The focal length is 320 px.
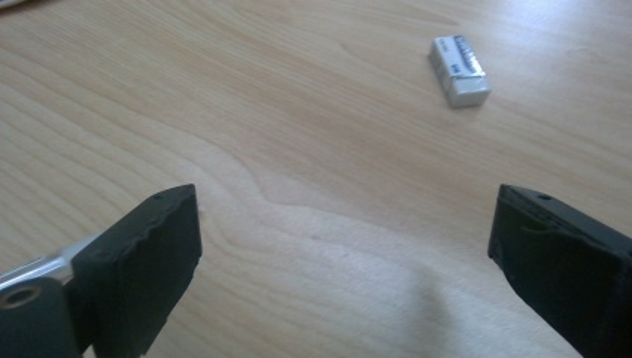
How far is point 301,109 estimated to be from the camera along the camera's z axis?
0.17 meters

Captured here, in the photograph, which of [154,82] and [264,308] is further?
[154,82]

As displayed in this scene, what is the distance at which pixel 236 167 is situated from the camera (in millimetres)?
157

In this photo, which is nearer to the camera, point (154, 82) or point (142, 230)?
point (142, 230)

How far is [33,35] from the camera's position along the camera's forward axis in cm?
21.6

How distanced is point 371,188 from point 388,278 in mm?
40

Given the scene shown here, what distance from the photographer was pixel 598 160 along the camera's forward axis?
15.0cm

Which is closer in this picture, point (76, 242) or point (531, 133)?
point (76, 242)

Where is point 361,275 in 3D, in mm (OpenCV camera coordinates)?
(19, 38, 130)

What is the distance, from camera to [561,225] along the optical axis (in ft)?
0.23

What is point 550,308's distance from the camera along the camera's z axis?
0.236 feet

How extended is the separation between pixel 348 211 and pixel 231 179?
57 millimetres

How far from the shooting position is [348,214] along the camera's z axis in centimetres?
14.3

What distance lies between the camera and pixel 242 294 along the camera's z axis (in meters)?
0.13

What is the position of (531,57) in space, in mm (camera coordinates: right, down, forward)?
(126, -71, 186)

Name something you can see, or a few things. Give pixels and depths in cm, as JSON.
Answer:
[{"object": "small white eraser", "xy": [459, 70], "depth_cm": 16.8}]

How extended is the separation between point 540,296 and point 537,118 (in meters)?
0.12

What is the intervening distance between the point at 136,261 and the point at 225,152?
104 mm
